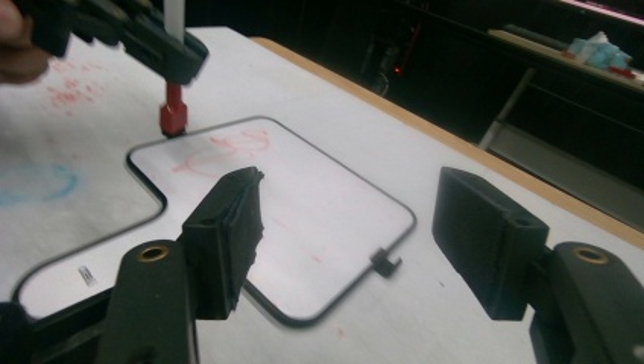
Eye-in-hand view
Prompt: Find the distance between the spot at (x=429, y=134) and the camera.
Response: Its depth is about 493 mm.

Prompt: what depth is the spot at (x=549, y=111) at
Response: That's 1424 mm.

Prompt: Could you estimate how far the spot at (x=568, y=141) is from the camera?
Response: I'd estimate 1412 mm.

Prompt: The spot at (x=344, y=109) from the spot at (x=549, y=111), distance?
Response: Estimated: 1386 mm.

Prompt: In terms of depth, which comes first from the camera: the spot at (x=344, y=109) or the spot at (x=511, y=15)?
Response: The spot at (x=344, y=109), it seems.

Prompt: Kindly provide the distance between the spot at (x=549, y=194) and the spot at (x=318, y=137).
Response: They're about 306 mm apart.

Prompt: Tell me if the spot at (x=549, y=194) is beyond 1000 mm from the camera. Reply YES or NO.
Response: NO

